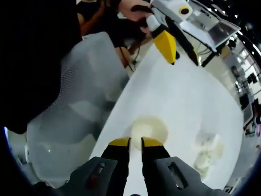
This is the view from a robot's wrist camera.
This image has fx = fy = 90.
1. camera to pixel x=162, y=112 distance pls
Reply in plain English.
It's roughly 10.3 inches from the lens.
2. camera to pixel x=189, y=109 distance pls
Reply in plain English.
It's about 10.9 inches away.
3. Who is nearer to the camera, pixel x=120, y=92 or pixel x=114, y=132? Reply in plain English.
Pixel x=114, y=132, I think.
4. Find the depth of pixel x=119, y=64. Reply in plain English.
9.9 inches.
5. Checking: how far is pixel x=179, y=113 from my camera right now? Reply in plain English.
About 10.5 inches from the camera.
6. For this image, determine the depth of pixel x=193, y=119. Reply in plain English.
Pixel x=193, y=119 sits about 10.4 inches away.
7. Kindly provide the distance between pixel x=162, y=112 and pixel x=193, y=119. Reply in plain English.
The distance is about 5.4 inches.
